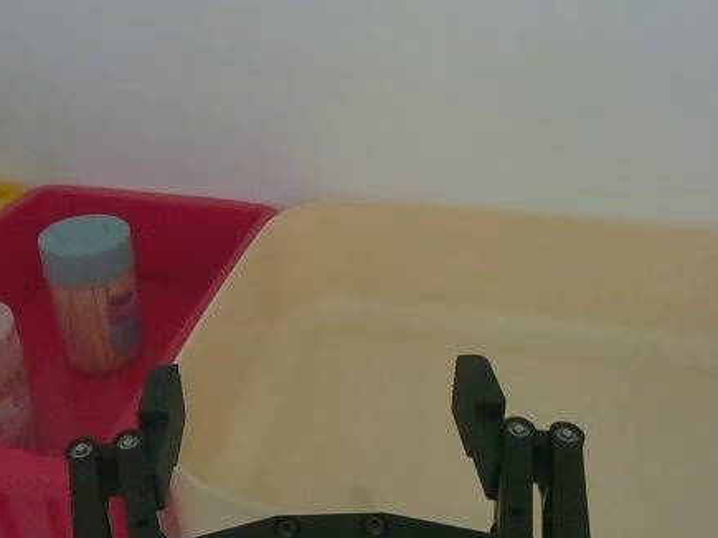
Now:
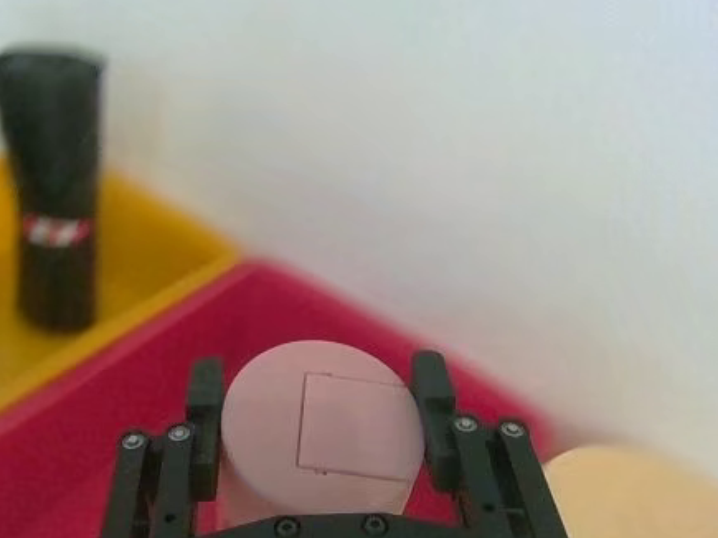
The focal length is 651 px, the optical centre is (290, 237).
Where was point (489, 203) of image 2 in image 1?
[180, 65]
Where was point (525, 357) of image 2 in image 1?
[247, 165]
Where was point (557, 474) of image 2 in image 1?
[286, 223]
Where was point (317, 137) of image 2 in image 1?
[52, 69]
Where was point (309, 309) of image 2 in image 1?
[92, 199]
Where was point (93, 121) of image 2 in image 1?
out of view
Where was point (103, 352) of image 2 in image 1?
out of view
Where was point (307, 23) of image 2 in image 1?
out of view
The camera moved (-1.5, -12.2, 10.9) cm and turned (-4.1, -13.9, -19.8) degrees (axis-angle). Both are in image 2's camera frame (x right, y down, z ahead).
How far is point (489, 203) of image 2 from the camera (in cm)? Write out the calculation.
Same point in image 1: (180, 65)
Lens distortion: small
Without the rotation = (180, 65) rotated by (4.1, 13.9, 19.8) degrees = (410, 14)
Disparity in y = 14 - 203 = -189 px
Pixels from centre = 14 - 237 = -223 px
Depth = (focal length × move down - pixels from centre × move ahead) / disparity = (651 × (-12.2) - (-223) × 10.9) / (-189) = (-7942.2 - (-2430.7)) / (-189) = -5511.5 / (-189) = 29.2 cm
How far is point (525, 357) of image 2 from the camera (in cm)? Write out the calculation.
Same point in image 1: (247, 165)
Lens distortion: small
Without the rotation = (247, 165) rotated by (4.1, 13.9, 19.8) degrees = (440, 133)
Disparity in y = 133 - 357 = -224 px
Pixels from centre = 133 - 237 = -104 px
Depth = (focal length × move down - pixels from centre × move ahead) / disparity = (651 × (-12.2) - (-104) × 10.9) / (-224) = (-7942.2 - (-1133.6)) / (-224) = -6808.6 / (-224) = 30.4 cm
